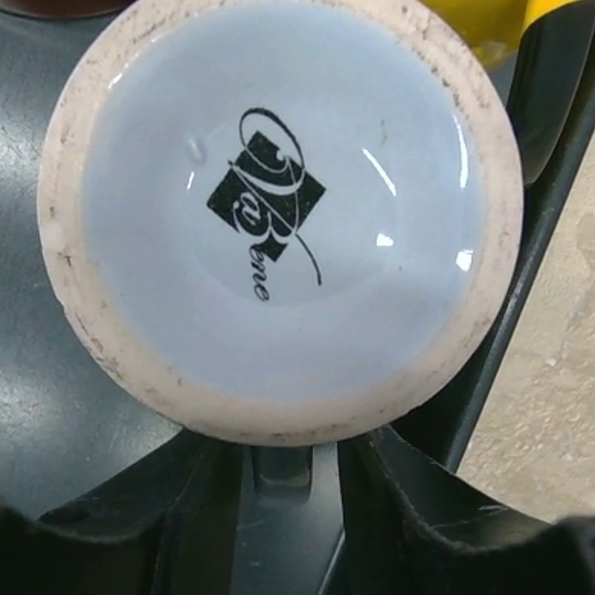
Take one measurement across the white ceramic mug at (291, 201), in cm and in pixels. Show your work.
True size ≈ 6.5 cm
Opposite edges: (38, 201), (521, 201)
Apparent size = 521 - 38 = 483 px
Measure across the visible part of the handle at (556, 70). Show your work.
True size ≈ 1.2 cm
Opposite edges: (517, 60), (579, 76)
Apparent size = √((579 - 517)² + (76 - 60)²) = 64 px
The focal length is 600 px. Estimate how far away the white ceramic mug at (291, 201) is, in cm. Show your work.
Distance = focal length × true size / apparent size = 600 × 6.5 / 483 = 8.1 cm
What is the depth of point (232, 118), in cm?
8.2
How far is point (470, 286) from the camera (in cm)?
8.4
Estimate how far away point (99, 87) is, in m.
0.074
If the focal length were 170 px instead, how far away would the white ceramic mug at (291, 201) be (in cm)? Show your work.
Distance = focal length × true size / apparent size = 170 × 6.5 / 483 = 2.3 cm
